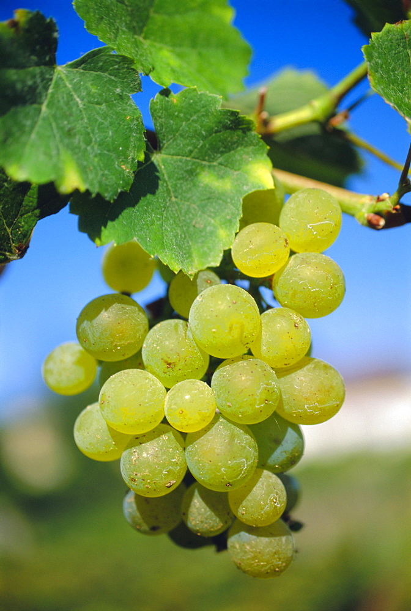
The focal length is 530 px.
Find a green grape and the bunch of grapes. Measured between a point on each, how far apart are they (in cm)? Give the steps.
Green grape: at (221, 454), depth: about 11.9 cm
Bunch of grapes: at (211, 381), depth: about 12.6 cm
Difference across the image: about 1.5 cm
Depth difference = 12.6 - 11.9 = 0.7 cm
Total distance = sqrt(difference across the image^2 + depth difference^2) = sqrt(1.5^2 + 0.7^2) = 1.7 cm
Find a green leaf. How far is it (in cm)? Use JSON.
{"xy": [185, 183], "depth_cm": 12.9}
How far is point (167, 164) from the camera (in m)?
0.129
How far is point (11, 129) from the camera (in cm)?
10.4
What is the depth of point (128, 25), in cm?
13.0
